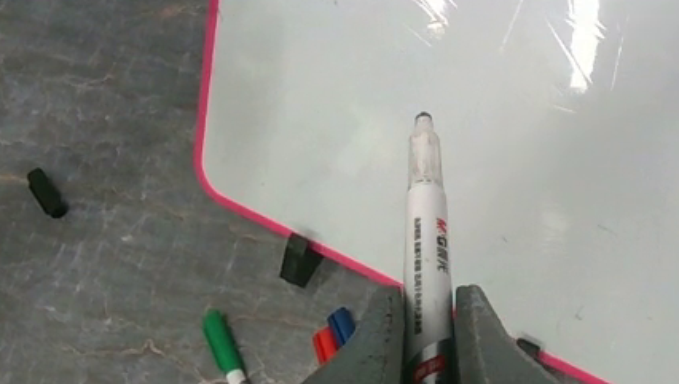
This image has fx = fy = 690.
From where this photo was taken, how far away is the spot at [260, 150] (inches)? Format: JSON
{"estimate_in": 17}

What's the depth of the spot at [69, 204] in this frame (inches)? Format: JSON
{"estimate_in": 21}

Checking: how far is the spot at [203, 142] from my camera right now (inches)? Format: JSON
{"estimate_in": 18}

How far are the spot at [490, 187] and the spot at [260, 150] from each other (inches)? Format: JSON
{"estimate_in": 6}

